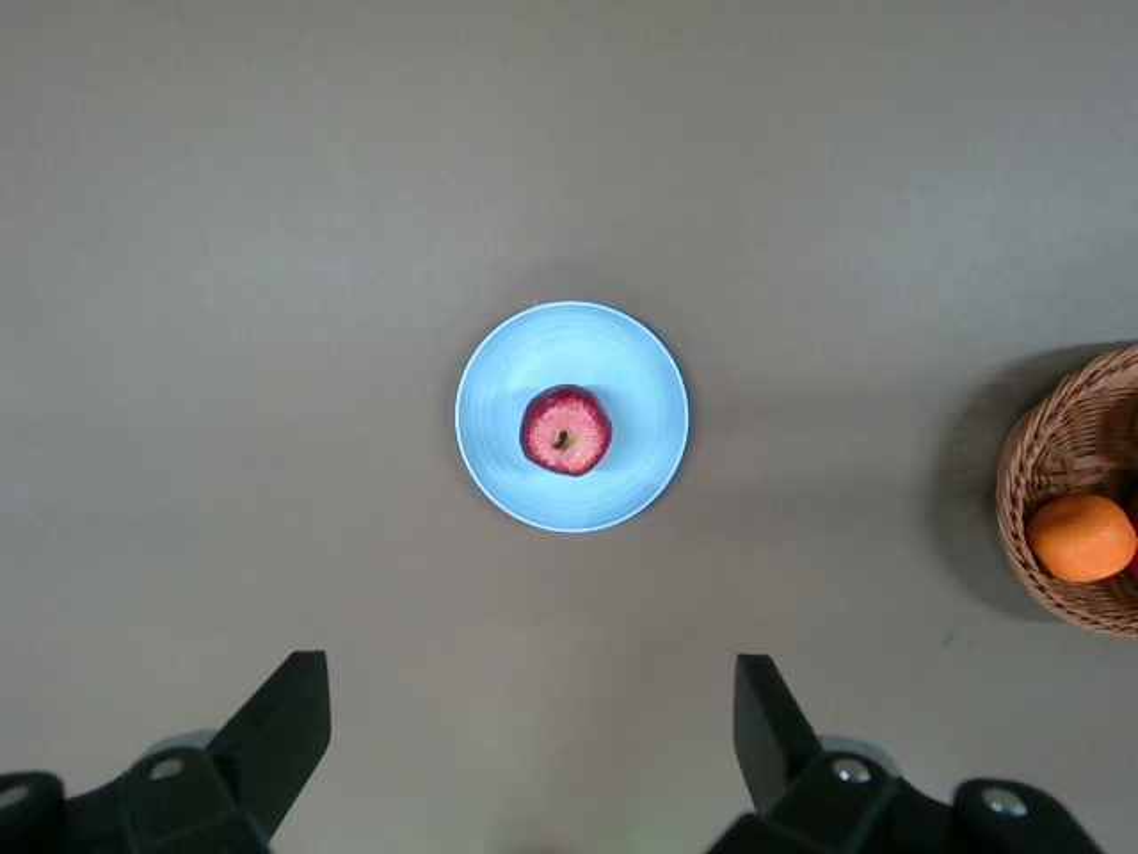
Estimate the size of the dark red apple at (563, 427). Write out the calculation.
True span ~ 7.0 cm
Edge pixels: (525, 409), (606, 449)
Span in the image = sqrt((606 - 525)**2 + (449 - 409)**2) = 90 px
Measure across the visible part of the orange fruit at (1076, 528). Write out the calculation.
True span ~ 6.7 cm
Edge pixels: (1062, 498), (1101, 578)
Span in the image = sqrt((1101 - 1062)**2 + (578 - 498)**2) = 89 px
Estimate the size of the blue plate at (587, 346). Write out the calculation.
True span ~ 19.8 cm
Edge pixels: (456, 416), (687, 416)
Span in the image = 687 - 456 = 231 px
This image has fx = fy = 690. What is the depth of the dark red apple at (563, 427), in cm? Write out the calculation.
Distance from the camera = focal length * true span / span in the image = 690 * 7.0 / 90 = 53.7 cm
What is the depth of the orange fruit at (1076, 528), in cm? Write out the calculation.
Distance from the camera = focal length * true span / span in the image = 690 * 6.7 / 89 = 51.9 cm
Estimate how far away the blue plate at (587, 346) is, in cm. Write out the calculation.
Distance from the camera = focal length * true span / span in the image = 690 * 19.8 / 231 = 59.1 cm
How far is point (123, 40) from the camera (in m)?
0.57
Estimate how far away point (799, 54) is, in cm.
55.7
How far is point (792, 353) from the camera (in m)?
0.60
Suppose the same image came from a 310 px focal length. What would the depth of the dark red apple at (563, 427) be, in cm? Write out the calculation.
Distance from the camera = focal length * true span / span in the image = 310 * 7.0 / 90 = 24.1 cm
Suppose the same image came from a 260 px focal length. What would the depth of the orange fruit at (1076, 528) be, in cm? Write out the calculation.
Distance from the camera = focal length * true span / span in the image = 260 * 6.7 / 89 = 19.6 cm
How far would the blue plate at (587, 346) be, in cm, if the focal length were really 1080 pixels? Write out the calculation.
Distance from the camera = focal length * true span / span in the image = 1080 * 19.8 / 231 = 92.6 cm
